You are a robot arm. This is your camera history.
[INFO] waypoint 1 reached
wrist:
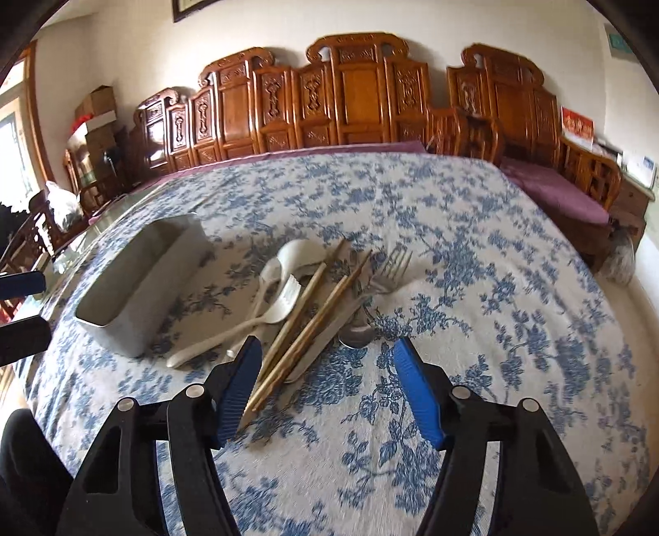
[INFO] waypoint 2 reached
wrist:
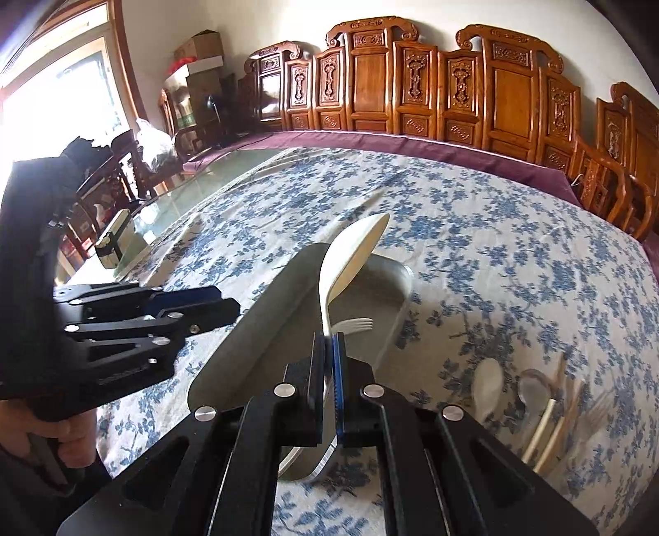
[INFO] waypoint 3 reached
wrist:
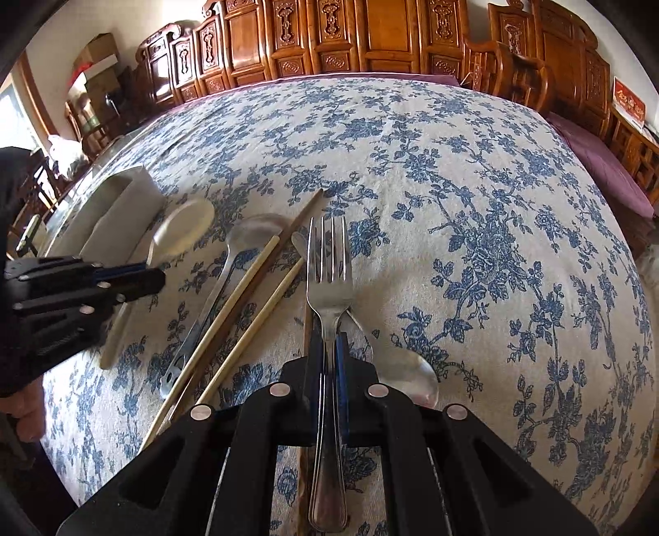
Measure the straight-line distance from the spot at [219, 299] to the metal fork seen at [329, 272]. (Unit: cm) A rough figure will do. 8
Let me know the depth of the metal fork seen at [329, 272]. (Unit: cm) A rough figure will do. 15
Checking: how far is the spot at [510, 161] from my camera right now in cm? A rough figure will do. 21
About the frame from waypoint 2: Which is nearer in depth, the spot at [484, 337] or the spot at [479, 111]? spot at [484, 337]
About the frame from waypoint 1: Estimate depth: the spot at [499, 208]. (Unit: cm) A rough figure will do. 35
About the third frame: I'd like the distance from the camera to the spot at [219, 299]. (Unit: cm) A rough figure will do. 16
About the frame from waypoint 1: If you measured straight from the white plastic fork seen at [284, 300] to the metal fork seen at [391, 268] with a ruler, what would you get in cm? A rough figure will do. 12
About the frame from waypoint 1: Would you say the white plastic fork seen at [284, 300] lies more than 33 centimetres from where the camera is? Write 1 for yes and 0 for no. 0
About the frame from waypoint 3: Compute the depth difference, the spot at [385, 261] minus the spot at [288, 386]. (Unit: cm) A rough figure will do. 8
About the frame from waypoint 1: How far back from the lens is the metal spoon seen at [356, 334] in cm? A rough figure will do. 21
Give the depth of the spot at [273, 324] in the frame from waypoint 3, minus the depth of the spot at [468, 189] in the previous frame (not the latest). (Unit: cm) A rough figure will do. -27
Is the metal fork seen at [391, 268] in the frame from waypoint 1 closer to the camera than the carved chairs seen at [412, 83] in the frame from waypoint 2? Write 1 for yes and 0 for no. 1
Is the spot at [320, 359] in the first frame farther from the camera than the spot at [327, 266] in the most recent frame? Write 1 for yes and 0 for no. 1
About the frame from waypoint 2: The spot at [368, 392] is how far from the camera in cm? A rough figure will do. 8
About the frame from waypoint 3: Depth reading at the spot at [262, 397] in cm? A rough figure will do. 7
